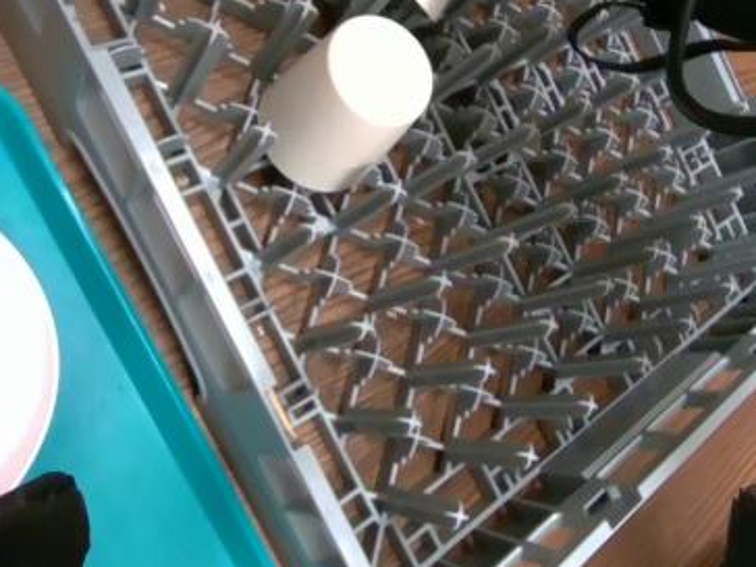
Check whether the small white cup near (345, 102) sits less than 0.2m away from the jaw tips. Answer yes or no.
no
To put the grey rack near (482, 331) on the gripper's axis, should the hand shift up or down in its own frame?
down
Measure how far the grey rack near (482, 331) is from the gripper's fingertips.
0.356m
